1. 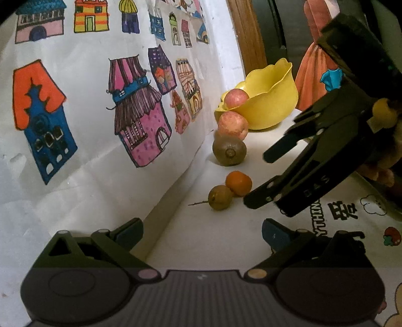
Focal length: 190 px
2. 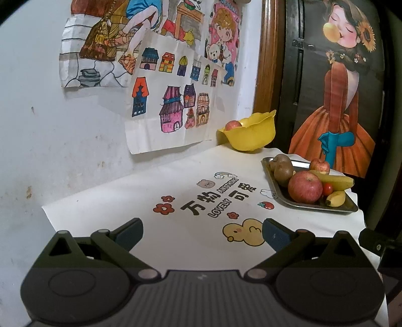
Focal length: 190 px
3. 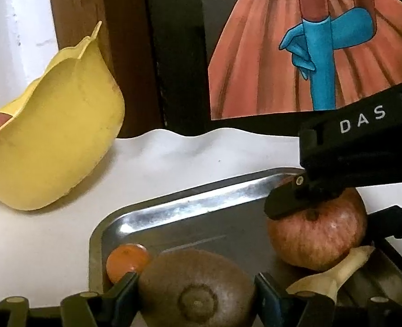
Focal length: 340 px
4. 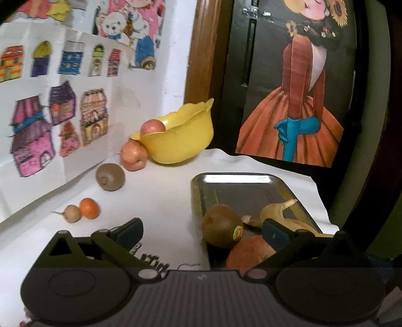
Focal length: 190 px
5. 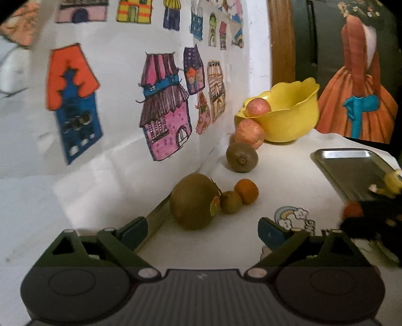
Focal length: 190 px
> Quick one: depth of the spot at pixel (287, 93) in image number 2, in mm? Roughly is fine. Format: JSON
{"result_mm": 855}
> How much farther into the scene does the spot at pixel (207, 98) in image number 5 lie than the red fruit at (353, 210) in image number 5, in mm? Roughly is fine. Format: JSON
{"result_mm": 146}
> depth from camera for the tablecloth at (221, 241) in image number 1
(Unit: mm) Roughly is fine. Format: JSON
{"result_mm": 177}
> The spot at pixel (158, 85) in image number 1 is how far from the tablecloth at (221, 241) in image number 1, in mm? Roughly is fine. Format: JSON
{"result_mm": 185}
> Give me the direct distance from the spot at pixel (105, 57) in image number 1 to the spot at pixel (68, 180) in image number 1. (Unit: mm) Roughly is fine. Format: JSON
{"result_mm": 108}
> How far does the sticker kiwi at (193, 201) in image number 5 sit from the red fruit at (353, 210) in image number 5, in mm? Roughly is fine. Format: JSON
{"result_mm": 150}
